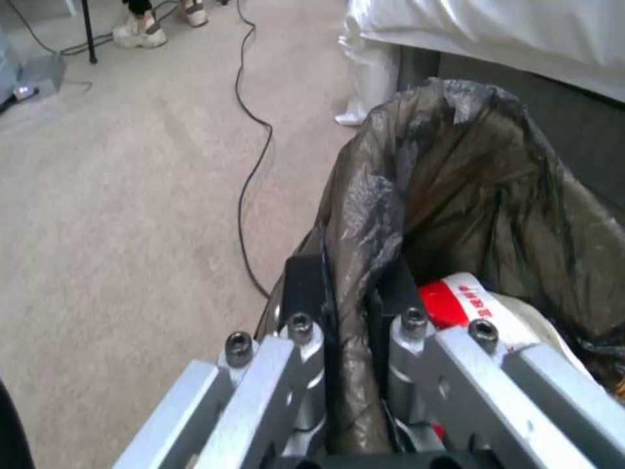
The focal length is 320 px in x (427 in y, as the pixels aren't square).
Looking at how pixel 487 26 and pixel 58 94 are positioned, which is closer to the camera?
pixel 487 26

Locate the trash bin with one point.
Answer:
(456, 169)

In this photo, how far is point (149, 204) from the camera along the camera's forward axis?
0.872m

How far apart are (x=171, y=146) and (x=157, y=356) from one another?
1.939 feet

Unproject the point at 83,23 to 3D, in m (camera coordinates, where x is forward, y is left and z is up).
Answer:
(1.808, 1.319, 0.922)

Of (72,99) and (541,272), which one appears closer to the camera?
(541,272)

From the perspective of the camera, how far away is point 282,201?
2.739ft

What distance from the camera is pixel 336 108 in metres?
1.078

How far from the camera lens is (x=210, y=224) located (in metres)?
0.809

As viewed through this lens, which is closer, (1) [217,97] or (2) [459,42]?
(2) [459,42]

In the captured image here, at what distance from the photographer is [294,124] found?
40.97 inches

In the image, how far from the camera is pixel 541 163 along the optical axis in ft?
0.584

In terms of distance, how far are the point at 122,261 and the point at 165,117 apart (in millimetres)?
526

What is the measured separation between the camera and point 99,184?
3.096 feet

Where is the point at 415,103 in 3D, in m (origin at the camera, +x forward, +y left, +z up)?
(0.153, -0.049, 0.048)

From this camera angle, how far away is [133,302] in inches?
27.26

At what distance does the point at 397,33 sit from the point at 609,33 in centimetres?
40.5

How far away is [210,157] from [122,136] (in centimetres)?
37.1
